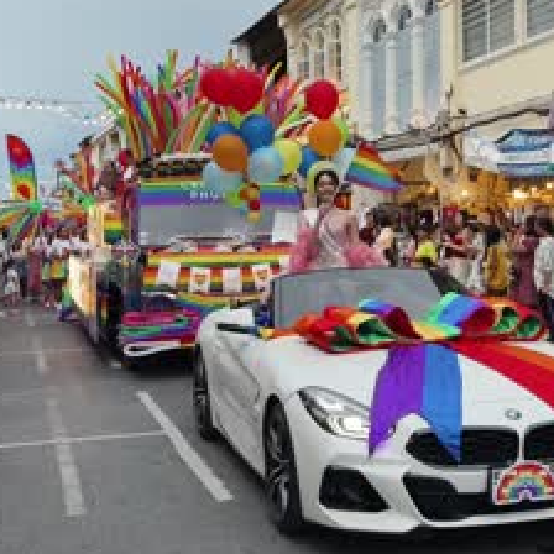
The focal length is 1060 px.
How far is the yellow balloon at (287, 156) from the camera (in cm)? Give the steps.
Edge pixels: (288, 138), (288, 175)
Real span ~ 37.0 cm
Span in the image = 175 - 138 = 37 px
Depth = focal length * real span / span in the image = 1060 * 37.0 / 37 = 1060.0 cm
